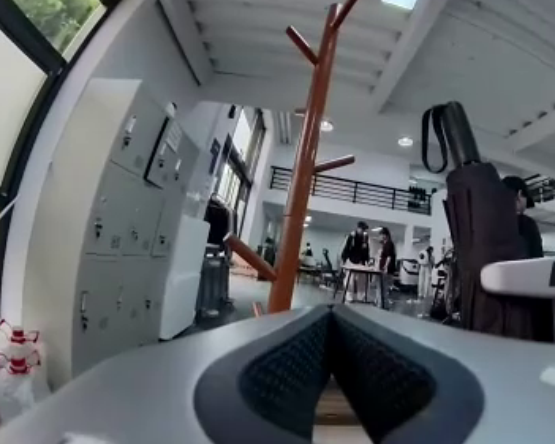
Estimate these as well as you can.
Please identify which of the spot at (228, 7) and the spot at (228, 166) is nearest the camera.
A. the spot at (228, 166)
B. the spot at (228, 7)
B. the spot at (228, 7)
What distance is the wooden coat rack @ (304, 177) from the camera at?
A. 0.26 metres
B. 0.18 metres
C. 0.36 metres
C. 0.36 metres
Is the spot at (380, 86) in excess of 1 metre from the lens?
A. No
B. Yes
B. Yes
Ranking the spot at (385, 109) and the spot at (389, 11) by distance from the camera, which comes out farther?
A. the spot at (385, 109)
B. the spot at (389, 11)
A. the spot at (385, 109)
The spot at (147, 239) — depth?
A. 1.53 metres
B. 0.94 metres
A. 1.53 metres
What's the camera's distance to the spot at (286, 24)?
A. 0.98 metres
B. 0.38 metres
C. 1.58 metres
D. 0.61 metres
C. 1.58 metres
